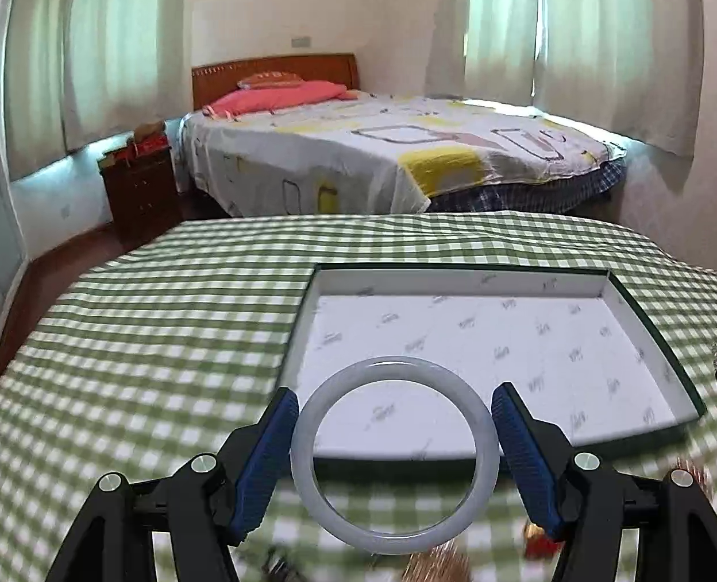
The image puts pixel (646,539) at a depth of 4 centimetres.
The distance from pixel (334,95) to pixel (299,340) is 221 centimetres.
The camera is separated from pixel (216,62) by 194 centimetres.
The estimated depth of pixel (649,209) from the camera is 127 centimetres.
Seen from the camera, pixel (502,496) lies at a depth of 18 centimetres.
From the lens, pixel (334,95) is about 206 centimetres away.
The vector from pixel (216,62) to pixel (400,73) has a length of 134 centimetres.
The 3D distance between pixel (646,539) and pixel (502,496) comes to 16 centimetres.
